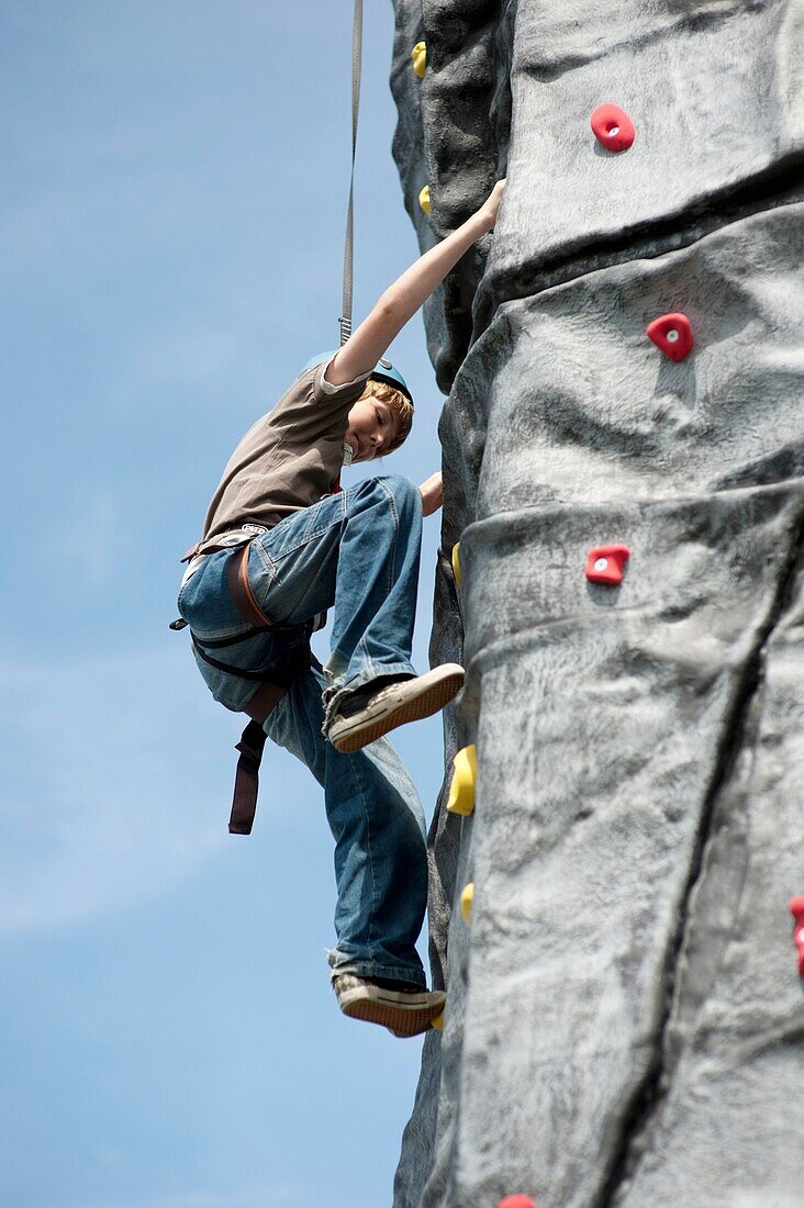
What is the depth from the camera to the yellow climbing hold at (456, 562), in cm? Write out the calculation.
Edges: (455, 543), (457, 586)
True span parallel to the image plane ≈ 12.1 cm
Apparent span = √((457 - 455)² + (586 - 543)²) = 43 px
Focal length ≈ 3310 px
Depth = focal length × true span / apparent span = 3310 × 12.1 / 43 = 931.4 cm
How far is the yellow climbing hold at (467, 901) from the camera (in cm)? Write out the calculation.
Edges: (470, 882), (466, 924)
True span parallel to the image plane ≈ 9.7 cm
Apparent span = √((470 - 466)² + (924 - 882)²) = 42 px
Depth = focal length × true span / apparent span = 3310 × 9.7 / 42 = 764.5 cm
